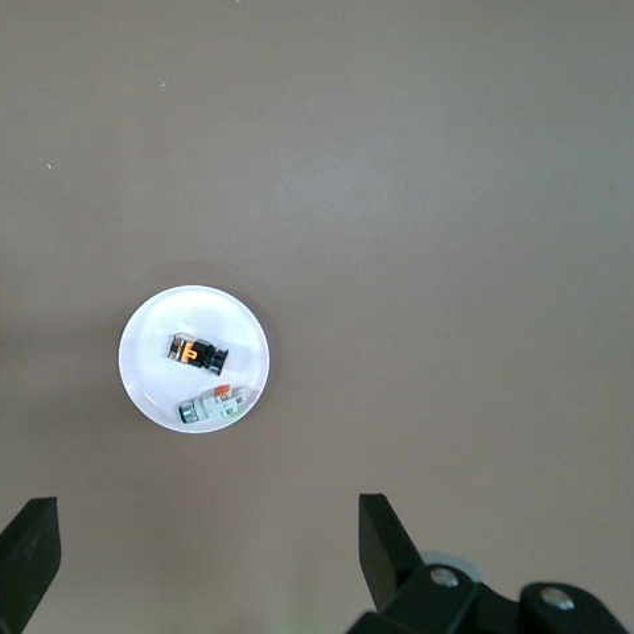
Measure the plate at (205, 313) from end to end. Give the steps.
True size ≈ 18.4 cm
Opposite edges: (119, 359), (268, 359)
Size in pixels = 268 - 119 = 149 px
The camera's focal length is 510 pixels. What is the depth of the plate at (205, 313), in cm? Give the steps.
Distance from the camera = focal length * true size / size in pixels = 510 * 18.4 / 149 = 63.0 cm
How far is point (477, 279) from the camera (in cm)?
62.5
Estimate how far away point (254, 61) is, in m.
0.59
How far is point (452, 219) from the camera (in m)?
0.62
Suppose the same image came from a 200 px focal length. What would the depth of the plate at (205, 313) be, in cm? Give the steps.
Distance from the camera = focal length * true size / size in pixels = 200 * 18.4 / 149 = 24.7 cm
